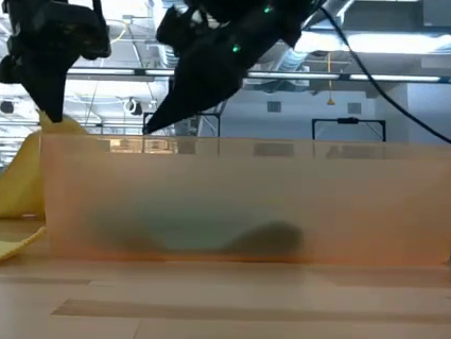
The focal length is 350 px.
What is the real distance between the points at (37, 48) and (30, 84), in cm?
4.7
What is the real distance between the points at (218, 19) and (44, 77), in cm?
22.5
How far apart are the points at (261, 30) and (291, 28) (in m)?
0.04
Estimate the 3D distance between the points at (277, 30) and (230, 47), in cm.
6.2
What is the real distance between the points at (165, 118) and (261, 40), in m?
0.14
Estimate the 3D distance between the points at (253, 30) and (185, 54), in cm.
11.2
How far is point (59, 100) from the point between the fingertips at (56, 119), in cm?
2.2
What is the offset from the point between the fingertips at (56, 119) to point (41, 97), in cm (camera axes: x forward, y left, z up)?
-1.4, 1.1, 2.3
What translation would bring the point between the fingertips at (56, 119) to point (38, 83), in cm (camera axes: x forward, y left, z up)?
-2.2, 1.1, 3.6
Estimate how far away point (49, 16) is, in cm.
31.2
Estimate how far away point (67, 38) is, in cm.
38.2
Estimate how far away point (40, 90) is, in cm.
37.7
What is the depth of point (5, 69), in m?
0.42
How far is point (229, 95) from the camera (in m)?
0.34
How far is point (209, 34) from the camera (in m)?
0.39
